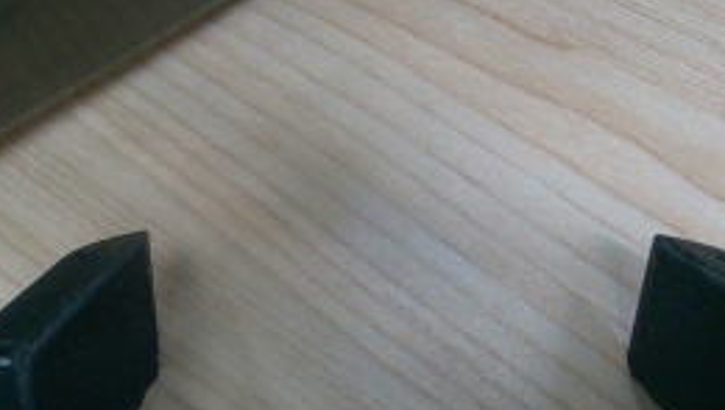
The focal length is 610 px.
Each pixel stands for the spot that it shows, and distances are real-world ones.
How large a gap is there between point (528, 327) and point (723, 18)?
93mm

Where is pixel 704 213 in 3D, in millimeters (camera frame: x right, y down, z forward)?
(64, 2, 117)

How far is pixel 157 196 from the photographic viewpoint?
11.4 centimetres

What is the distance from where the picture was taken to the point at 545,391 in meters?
0.098

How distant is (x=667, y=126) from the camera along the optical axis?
12.8cm

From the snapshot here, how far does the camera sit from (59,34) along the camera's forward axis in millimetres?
114

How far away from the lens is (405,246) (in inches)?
4.37

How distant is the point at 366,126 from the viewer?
12.5 cm

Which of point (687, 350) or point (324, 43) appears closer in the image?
point (687, 350)

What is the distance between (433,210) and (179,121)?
55mm

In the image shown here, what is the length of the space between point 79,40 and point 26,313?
0.072 meters

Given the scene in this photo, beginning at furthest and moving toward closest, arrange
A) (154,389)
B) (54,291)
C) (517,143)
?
1. (517,143)
2. (154,389)
3. (54,291)

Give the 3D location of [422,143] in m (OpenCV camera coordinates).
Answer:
(0.012, -0.012, 0.123)

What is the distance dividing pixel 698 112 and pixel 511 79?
3.9cm

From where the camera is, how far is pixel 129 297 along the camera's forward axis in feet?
0.264

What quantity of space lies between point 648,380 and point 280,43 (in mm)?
98

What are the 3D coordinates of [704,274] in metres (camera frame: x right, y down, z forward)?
(0.043, 0.009, 0.077)

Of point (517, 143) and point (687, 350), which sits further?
point (517, 143)

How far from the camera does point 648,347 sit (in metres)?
0.089

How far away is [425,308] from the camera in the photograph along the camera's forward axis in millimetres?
105

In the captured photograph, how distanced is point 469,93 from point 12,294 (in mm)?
97

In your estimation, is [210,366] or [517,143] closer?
[210,366]

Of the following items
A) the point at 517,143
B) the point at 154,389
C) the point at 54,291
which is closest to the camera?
the point at 54,291
